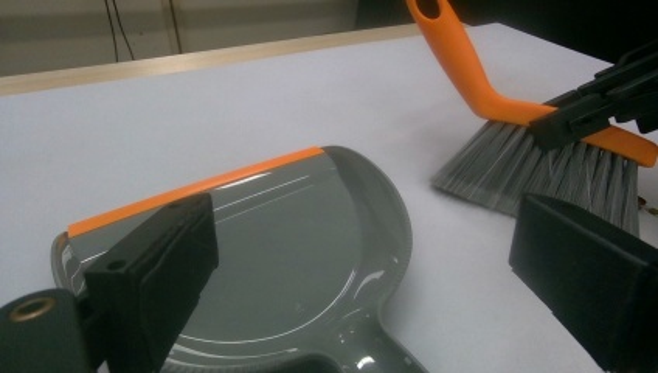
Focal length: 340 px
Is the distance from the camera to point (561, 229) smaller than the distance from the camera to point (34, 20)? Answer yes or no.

yes

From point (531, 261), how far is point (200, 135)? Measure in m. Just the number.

0.259

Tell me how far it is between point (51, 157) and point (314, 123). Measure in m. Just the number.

0.203

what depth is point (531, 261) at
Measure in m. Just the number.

0.080

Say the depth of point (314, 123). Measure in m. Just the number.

0.309

